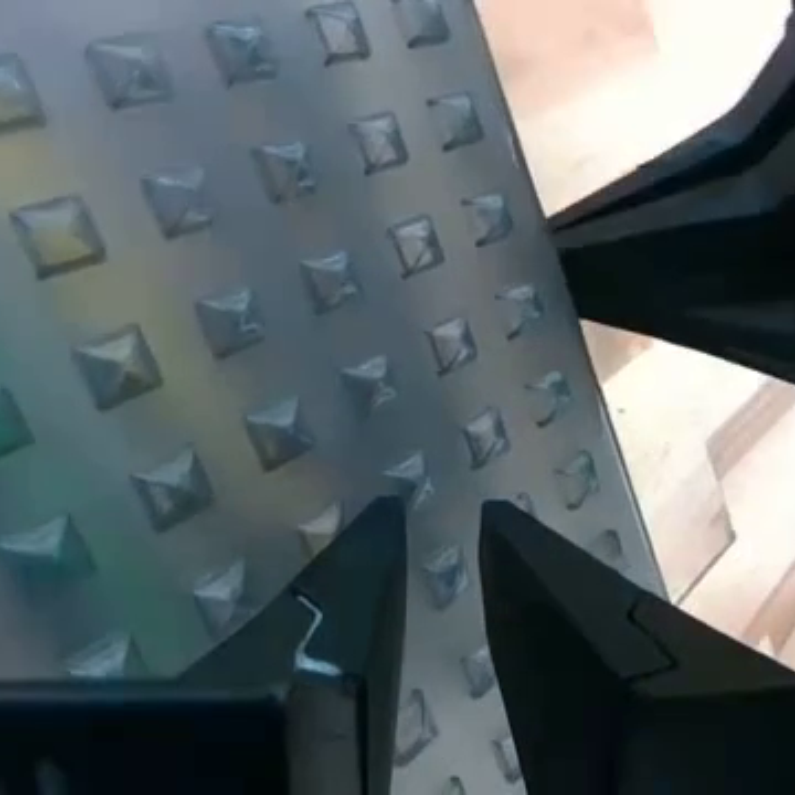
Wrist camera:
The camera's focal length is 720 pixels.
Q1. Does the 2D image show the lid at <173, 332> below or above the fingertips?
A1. above

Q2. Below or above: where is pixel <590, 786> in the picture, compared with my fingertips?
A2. below

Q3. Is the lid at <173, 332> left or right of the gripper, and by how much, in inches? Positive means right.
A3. -1.7

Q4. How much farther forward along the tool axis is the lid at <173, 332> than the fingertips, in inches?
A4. 0.6

